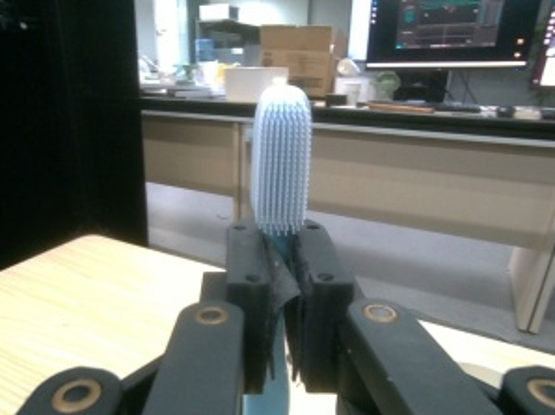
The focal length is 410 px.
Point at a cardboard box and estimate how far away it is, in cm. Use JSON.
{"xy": [306, 49], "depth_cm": 180.8}
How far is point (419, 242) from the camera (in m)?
2.172
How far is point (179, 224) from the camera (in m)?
2.392
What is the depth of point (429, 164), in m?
1.387
